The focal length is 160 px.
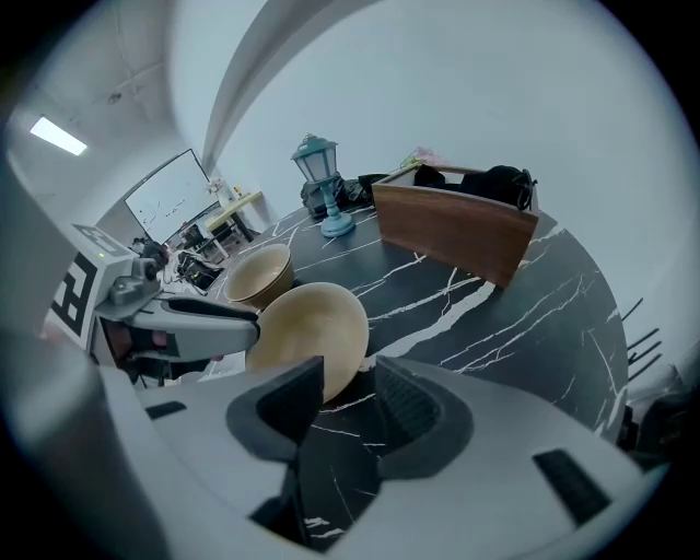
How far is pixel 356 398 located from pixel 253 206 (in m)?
2.18

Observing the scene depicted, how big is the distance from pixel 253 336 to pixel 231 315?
0.142ft

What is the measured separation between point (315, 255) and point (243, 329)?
0.20 meters

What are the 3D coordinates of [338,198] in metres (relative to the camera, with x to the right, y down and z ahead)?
(-0.029, -0.210, 0.412)

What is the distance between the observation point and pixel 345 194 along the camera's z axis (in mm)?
417

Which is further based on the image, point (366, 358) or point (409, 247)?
point (409, 247)

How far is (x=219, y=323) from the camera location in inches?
4.30

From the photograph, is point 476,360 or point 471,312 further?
point 471,312

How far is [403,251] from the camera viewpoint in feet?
0.81

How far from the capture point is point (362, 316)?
130 mm

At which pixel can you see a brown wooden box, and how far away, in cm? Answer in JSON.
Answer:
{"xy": [453, 236], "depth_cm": 17.2}

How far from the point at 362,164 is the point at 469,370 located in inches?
27.34

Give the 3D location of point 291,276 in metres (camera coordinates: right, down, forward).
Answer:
(-0.084, -0.002, 0.231)

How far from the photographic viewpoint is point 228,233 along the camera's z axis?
9.120 feet

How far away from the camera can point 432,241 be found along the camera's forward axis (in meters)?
0.20

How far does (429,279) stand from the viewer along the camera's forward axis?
0.20 metres

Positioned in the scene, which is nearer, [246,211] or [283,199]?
[283,199]

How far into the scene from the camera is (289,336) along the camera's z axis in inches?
6.05
